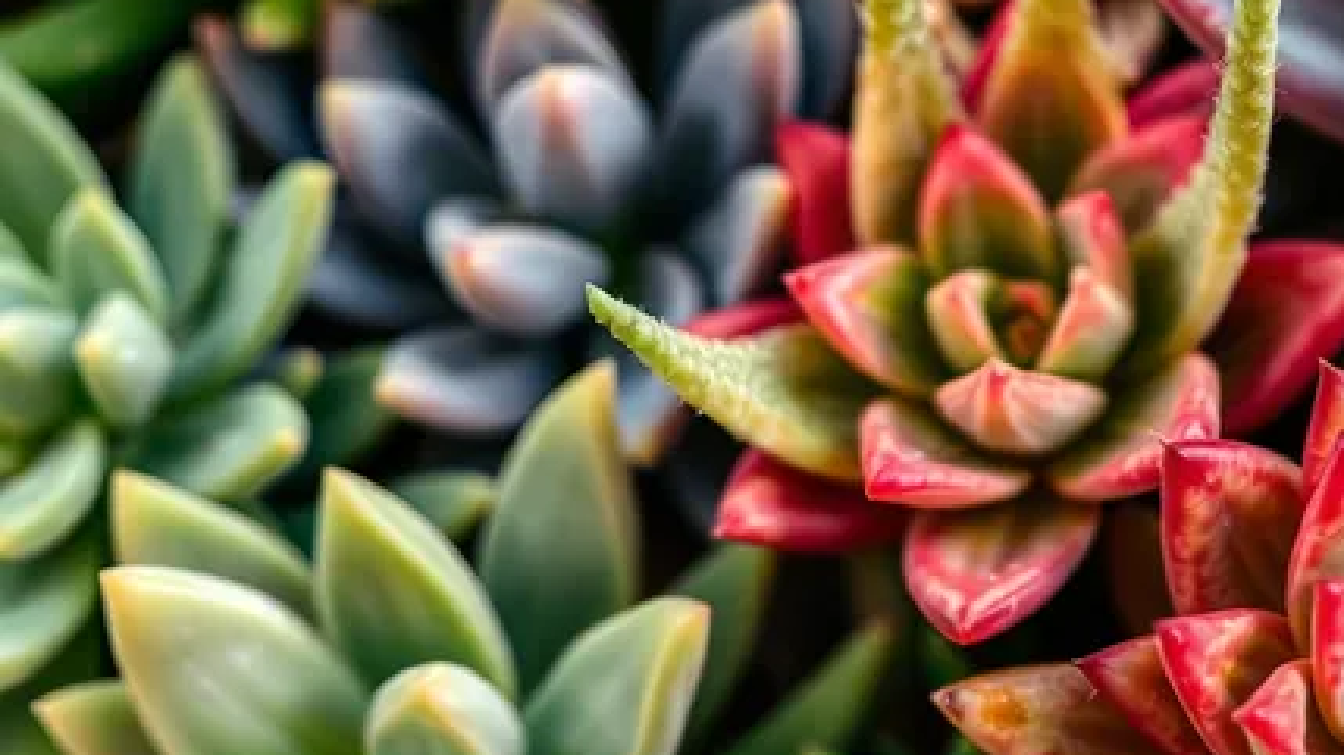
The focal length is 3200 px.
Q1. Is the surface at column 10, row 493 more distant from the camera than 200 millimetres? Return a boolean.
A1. true

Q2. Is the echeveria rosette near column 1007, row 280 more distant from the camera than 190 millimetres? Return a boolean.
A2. true

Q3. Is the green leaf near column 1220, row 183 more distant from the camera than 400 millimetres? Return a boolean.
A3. false

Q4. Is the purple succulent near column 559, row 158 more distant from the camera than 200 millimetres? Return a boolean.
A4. true

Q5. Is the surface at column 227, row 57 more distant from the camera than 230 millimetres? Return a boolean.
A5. true

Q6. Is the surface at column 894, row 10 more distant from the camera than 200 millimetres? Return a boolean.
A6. true

